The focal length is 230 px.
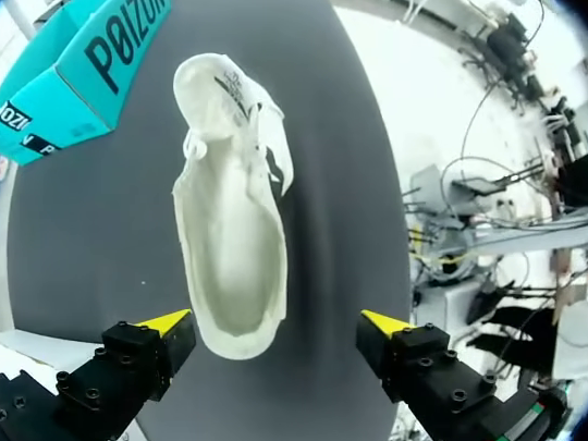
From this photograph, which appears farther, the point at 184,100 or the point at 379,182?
the point at 379,182

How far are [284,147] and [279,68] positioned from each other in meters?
0.164

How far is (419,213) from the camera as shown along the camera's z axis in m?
0.952

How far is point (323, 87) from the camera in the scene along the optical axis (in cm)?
30.0

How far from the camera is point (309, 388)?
0.737 ft

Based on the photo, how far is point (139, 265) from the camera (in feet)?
0.718

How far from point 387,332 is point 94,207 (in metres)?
0.336

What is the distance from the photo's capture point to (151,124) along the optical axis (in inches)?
9.81

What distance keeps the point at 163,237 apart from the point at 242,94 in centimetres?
19.2

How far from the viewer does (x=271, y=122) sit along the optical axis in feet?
0.692

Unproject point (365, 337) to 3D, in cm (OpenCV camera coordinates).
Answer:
(3.5, 5.5, 9.6)

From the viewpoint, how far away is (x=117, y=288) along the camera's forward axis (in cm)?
20.8

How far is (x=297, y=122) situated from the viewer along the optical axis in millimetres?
280

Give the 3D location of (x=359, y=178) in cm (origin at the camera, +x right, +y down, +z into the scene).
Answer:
(8.4, -5.4, 28.1)

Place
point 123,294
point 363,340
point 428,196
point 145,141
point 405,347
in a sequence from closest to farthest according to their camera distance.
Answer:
point 405,347 < point 363,340 < point 123,294 < point 145,141 < point 428,196

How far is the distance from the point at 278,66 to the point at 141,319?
0.395m

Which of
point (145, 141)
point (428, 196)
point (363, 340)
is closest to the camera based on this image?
point (363, 340)

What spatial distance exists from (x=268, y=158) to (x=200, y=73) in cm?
10.8

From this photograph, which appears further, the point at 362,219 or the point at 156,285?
the point at 362,219

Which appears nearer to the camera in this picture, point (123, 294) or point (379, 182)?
point (123, 294)

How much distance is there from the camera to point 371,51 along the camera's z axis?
137.7cm

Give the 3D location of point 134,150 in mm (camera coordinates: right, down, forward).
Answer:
(-208, -95, 240)

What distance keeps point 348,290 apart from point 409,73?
75.73 inches
